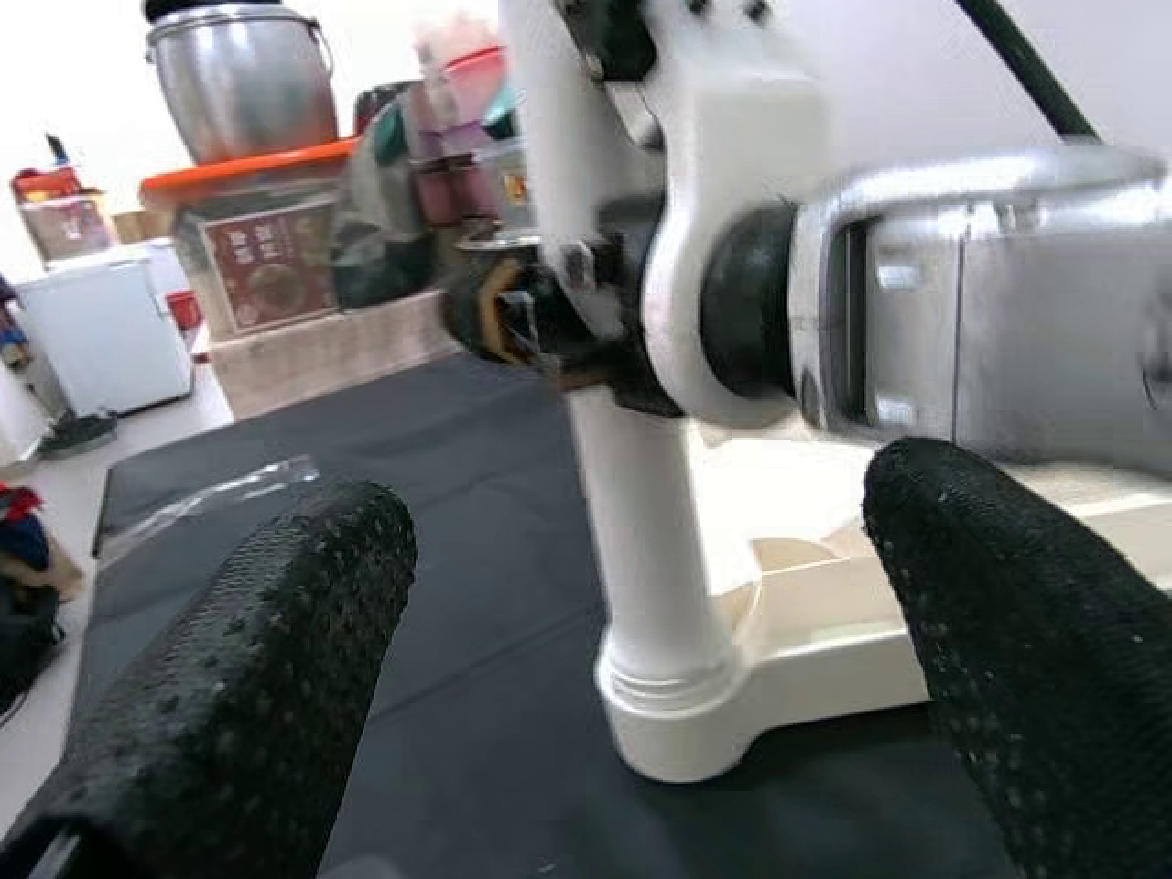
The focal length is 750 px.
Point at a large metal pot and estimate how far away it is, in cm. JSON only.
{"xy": [242, 68], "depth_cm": 115.7}
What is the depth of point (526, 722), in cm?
29.9
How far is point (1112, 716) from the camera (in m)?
0.061
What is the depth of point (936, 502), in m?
0.083
